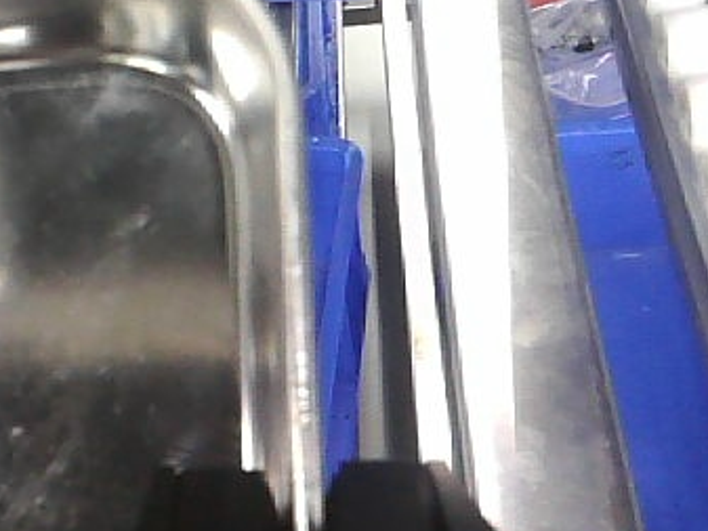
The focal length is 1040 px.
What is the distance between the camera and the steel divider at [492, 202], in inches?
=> 11.7 in.
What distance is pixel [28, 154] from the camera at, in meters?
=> 0.197 m.
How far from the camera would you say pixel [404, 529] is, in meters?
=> 0.102 m.
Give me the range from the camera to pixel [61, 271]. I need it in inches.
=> 7.6 in.
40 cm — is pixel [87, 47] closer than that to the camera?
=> Yes.
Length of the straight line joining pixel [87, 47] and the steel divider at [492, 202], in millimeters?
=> 136 mm.
